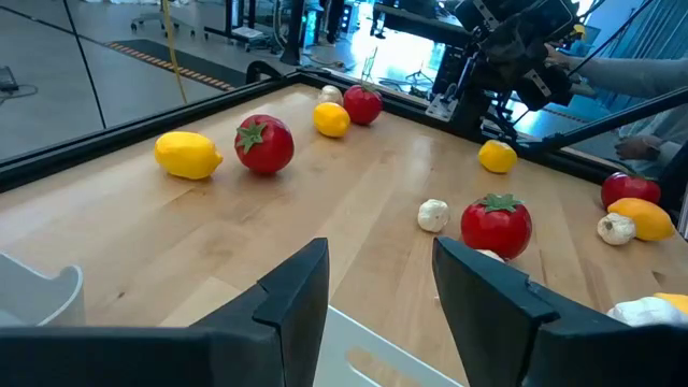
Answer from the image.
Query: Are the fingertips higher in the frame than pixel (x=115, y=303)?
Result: yes
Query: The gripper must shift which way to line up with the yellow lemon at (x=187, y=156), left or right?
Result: left
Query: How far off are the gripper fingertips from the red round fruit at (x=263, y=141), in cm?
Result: 30.3
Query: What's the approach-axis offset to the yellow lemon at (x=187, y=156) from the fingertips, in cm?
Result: 25.3
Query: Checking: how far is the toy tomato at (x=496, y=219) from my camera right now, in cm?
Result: 34.6
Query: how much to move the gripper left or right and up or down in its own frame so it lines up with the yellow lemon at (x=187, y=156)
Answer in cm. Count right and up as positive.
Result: (-17.5, -2.7)
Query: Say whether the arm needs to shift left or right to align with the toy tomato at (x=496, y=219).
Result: right
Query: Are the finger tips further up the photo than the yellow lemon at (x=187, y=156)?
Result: no
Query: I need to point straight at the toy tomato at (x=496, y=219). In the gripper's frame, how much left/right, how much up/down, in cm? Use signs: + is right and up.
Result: (13.8, -8.4)
